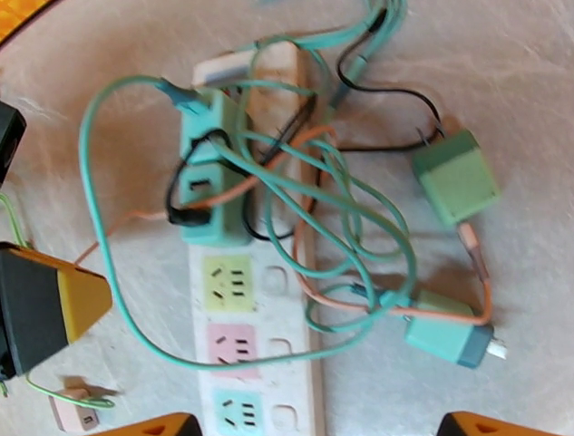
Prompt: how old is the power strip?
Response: i can't tell its age from a photo.

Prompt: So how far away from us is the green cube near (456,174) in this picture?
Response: ~195 mm

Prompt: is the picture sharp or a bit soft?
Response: a bit soft and blurry

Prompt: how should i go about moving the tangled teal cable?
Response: loosen the loops gently and avoid yanking, since it's tangled with other cords.

